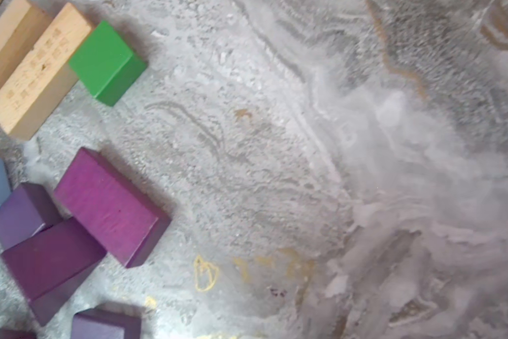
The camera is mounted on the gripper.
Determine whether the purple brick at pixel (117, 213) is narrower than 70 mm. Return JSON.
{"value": true}

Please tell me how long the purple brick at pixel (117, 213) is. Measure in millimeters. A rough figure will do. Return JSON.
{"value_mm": 61}

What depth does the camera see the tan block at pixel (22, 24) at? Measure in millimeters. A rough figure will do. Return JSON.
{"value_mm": 183}

